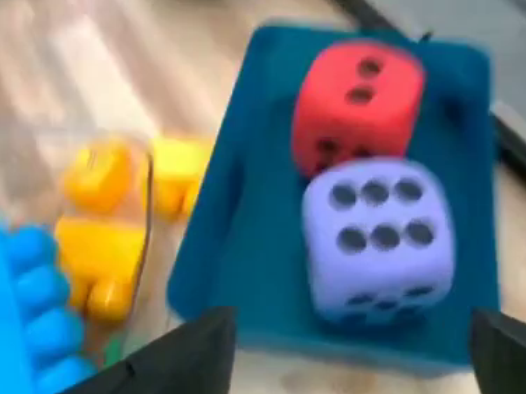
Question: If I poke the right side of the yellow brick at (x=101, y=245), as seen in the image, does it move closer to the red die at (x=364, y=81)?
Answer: No.

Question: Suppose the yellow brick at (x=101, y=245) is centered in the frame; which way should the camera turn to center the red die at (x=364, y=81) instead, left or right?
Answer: Right.

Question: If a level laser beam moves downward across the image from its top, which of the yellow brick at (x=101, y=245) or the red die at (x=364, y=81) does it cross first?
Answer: The red die.

